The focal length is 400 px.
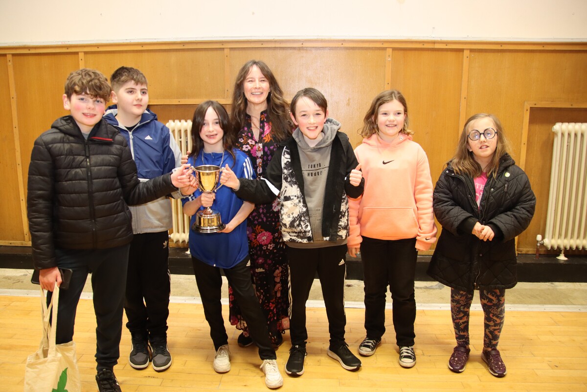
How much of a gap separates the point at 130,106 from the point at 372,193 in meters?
1.38

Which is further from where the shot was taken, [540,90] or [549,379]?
[540,90]

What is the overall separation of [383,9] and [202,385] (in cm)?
332

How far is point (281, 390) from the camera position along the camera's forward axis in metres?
2.08

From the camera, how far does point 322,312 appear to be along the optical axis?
2979mm

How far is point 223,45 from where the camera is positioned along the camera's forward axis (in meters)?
3.65

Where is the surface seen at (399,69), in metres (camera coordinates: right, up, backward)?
(0.96, 1.14, -3.62)

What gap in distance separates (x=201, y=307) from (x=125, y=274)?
114 centimetres

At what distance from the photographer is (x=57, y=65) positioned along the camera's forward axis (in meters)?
3.83

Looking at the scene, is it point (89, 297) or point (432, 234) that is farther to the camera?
point (89, 297)

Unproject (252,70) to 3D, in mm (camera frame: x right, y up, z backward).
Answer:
(-222, 675, -2150)

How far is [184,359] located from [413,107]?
2811 millimetres

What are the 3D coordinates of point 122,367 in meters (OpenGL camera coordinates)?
(-0.97, -0.98, -2.28)

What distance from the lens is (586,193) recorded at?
11.6ft

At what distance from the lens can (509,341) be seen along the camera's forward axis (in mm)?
2551

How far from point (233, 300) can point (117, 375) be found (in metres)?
0.74

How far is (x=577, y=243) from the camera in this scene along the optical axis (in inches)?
142

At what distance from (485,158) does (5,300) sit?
3526mm

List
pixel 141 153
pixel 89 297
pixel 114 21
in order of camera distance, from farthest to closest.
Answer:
1. pixel 114 21
2. pixel 89 297
3. pixel 141 153

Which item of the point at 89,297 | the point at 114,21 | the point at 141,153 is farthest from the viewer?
the point at 114,21

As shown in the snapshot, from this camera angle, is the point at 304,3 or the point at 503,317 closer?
the point at 503,317

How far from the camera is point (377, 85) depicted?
12.0 ft

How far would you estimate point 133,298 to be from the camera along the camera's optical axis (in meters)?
2.25
